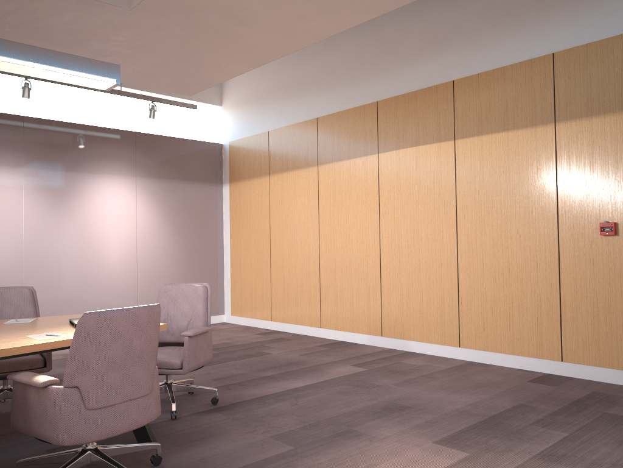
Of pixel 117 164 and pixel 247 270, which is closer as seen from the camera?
pixel 117 164

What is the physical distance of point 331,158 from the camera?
729 centimetres

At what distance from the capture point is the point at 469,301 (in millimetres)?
5749

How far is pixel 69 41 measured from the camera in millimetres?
4788

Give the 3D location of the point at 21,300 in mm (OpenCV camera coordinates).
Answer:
(-2395, 550, 4457)

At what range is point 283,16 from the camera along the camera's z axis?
14.3 ft

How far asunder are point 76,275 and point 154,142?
2323mm

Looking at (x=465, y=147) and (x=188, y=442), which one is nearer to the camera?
(x=188, y=442)

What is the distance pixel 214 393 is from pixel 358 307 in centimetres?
275

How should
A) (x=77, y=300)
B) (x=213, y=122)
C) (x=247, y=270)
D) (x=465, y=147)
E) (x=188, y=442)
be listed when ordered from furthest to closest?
(x=213, y=122), (x=247, y=270), (x=77, y=300), (x=465, y=147), (x=188, y=442)

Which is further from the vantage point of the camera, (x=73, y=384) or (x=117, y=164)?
(x=117, y=164)

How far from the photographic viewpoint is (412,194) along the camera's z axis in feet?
20.7

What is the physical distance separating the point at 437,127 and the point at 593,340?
107 inches

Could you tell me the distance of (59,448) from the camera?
3.39 m

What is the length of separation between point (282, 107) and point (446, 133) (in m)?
2.96

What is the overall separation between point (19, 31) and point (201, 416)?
11.5 feet

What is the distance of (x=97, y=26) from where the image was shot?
448 cm

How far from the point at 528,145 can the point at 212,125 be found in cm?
580

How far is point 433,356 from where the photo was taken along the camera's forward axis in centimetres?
601

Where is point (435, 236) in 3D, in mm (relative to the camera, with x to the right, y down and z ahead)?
(1393, 24, 6072)

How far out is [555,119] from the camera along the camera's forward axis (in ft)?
16.7

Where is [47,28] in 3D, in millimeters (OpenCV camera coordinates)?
(-2202, -1710, 4494)

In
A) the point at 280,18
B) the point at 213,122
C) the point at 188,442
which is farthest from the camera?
the point at 213,122
